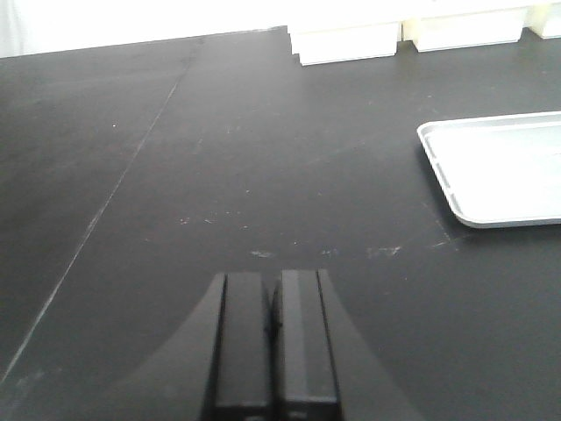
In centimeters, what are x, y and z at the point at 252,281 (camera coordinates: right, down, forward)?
(-0.4, 2.2, 10.7)

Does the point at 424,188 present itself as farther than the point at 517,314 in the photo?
Yes

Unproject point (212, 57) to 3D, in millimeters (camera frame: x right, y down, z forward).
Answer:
(-95, -219, 704)

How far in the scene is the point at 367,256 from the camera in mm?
299

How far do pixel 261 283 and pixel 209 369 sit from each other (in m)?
0.033

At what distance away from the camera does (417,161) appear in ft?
1.253

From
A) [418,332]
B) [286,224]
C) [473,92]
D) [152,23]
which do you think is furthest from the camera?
[152,23]

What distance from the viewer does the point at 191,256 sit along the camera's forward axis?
1.061ft

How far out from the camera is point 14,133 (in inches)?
21.66

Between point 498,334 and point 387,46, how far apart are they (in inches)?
16.93

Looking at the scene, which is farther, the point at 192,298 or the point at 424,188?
the point at 424,188

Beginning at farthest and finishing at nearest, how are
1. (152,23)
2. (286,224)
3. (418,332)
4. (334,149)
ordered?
(152,23)
(334,149)
(286,224)
(418,332)

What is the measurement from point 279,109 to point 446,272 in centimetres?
29.2

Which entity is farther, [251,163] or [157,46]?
[157,46]

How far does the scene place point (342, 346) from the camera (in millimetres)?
85

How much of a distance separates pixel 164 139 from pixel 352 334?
0.427 metres

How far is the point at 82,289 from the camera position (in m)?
0.308

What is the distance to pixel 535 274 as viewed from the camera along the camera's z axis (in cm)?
26.8

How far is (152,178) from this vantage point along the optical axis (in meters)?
0.419

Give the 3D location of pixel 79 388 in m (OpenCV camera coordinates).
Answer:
(-0.108, 0.110, 0.246)

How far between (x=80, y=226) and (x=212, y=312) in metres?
0.313

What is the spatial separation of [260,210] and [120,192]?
0.465ft

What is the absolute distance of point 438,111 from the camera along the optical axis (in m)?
0.447
